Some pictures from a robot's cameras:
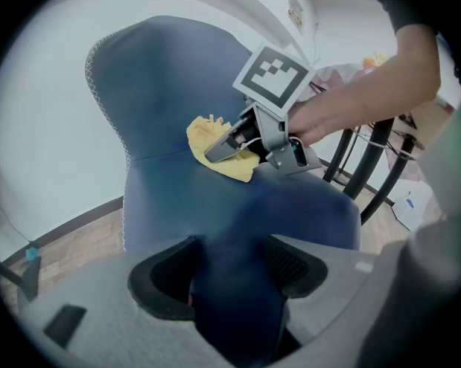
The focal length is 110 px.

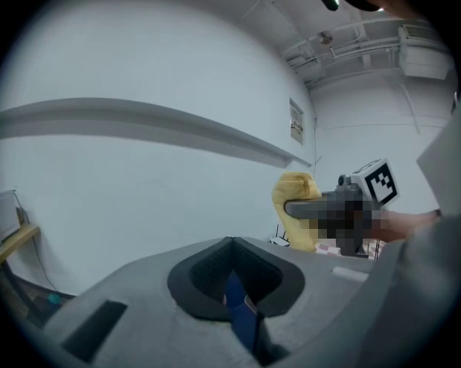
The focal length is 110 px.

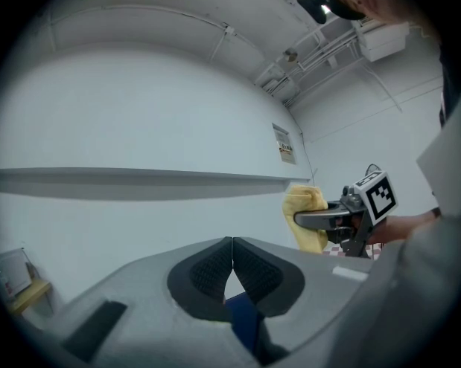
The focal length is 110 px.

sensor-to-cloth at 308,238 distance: 17.5 cm
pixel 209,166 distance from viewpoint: 68.0 cm
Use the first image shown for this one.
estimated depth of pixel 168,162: 22.0 cm
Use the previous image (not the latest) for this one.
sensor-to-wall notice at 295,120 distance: 120.3 cm
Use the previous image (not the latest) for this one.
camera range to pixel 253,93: 72.7 cm
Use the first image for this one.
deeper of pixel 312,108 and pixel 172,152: pixel 172,152
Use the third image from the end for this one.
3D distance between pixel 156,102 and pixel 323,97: 28.2 cm
